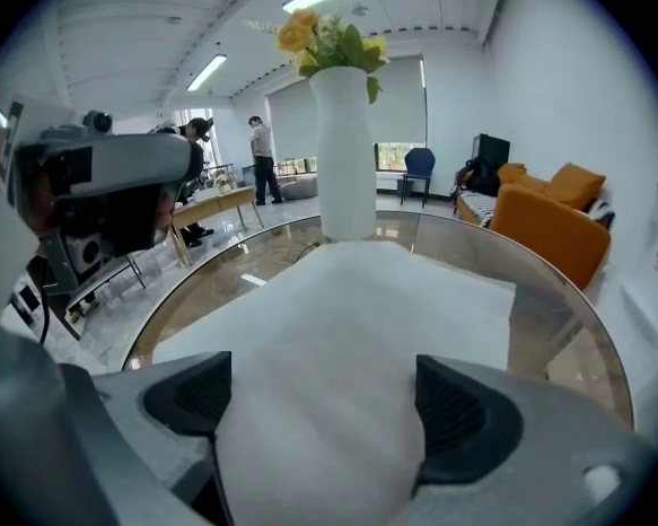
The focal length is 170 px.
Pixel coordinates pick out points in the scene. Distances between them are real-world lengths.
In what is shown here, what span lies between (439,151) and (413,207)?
3.959 feet

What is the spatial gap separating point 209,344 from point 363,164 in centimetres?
26.2

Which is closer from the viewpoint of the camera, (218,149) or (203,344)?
(203,344)

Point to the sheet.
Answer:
(341,318)

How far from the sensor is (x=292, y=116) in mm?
3132

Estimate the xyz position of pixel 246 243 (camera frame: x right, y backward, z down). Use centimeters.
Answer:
(-15.5, -29.9, -3.8)

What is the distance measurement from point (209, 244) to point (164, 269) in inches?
20.61

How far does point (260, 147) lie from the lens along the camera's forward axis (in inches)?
91.17

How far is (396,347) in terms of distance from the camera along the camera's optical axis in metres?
0.109

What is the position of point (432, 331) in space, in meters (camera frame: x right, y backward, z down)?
(0.081, -0.115, 0.052)

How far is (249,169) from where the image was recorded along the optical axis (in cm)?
372.1

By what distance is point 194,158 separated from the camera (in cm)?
6.9

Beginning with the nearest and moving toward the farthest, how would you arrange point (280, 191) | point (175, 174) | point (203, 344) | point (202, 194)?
1. point (175, 174)
2. point (203, 344)
3. point (202, 194)
4. point (280, 191)

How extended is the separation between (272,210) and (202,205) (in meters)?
1.454

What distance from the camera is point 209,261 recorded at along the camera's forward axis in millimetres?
239

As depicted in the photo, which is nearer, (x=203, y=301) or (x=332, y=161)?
(x=203, y=301)

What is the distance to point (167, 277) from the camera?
107.2 centimetres

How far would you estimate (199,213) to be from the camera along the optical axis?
44.97 inches
